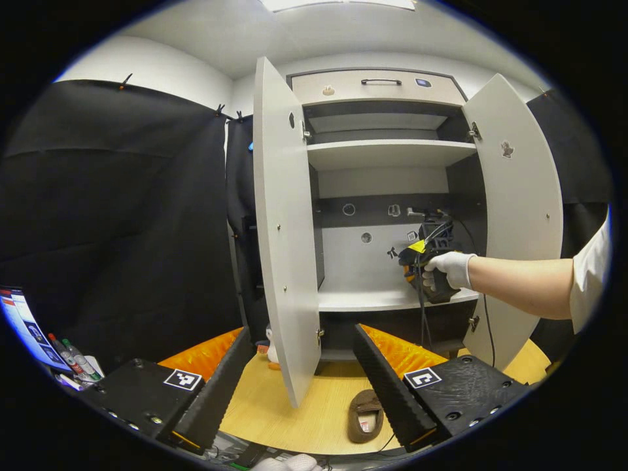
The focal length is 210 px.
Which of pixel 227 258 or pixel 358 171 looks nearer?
pixel 358 171

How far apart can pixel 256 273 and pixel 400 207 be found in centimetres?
95.2

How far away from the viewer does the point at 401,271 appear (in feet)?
2.49

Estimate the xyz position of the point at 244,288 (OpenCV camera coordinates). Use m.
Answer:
(-0.454, 0.395, 1.287)

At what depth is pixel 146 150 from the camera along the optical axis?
0.65m

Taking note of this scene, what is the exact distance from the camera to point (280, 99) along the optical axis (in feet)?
1.02

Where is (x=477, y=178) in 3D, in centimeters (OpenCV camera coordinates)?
(48.2, -19.2, 45.2)

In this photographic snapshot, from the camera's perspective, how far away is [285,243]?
319mm

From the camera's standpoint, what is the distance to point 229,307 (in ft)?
3.86

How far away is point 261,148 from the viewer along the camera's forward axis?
0.25m

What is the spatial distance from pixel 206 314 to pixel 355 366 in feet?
2.79

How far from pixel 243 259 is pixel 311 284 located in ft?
2.98

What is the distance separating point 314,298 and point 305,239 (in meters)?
0.18

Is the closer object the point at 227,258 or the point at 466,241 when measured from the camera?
the point at 466,241

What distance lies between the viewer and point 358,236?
0.78m

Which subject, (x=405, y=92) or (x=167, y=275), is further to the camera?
(x=167, y=275)

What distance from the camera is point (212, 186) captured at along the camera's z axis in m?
1.07

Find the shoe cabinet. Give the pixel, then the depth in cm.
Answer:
[387, 154], 54.9 cm
